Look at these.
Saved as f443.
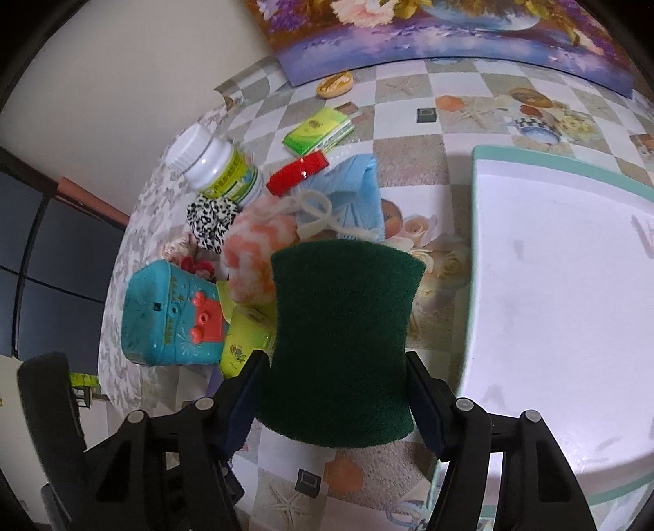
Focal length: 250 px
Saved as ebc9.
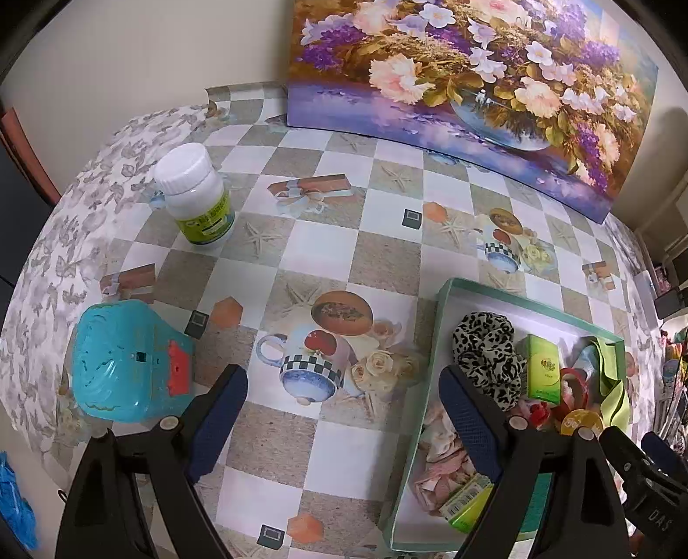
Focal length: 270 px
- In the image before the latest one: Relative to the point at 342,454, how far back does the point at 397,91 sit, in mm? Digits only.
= 64
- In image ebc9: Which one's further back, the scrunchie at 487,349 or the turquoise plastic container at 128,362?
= scrunchie
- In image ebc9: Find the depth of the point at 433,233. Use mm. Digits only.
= 275
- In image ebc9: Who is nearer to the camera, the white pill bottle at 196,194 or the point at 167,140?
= white pill bottle at 196,194
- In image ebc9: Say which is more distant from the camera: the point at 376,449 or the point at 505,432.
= point at 376,449
